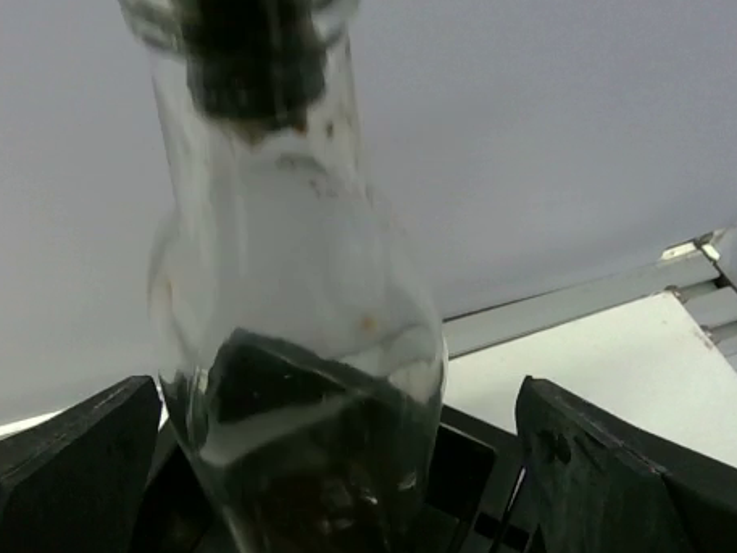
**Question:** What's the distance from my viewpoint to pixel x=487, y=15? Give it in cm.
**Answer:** It's roughly 21.9 cm from the lens.

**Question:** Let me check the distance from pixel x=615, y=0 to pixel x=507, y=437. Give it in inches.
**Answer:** Close to 6.3 in.

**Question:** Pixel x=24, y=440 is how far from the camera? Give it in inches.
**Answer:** Around 3.8 in.

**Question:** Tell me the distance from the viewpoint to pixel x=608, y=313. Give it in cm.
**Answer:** Around 35.4 cm.

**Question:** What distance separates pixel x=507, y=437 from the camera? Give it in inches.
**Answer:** Somewhere near 8.8 in.

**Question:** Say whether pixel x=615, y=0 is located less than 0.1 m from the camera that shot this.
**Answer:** no

